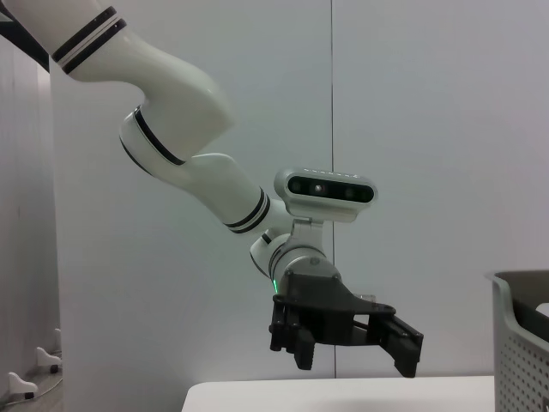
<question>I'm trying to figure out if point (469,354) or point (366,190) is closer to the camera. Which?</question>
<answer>point (366,190)</answer>
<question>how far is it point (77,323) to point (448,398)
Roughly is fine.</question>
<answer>21 in</answer>
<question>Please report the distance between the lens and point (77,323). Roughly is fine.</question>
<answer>30 in</answer>
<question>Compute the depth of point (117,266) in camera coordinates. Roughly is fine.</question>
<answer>29 in</answer>
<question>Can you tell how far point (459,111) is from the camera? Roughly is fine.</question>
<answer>30 in</answer>
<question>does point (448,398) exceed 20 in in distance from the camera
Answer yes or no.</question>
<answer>yes</answer>
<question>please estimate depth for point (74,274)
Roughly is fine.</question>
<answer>29 in</answer>
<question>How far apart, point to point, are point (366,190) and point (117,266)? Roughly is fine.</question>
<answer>16 in</answer>
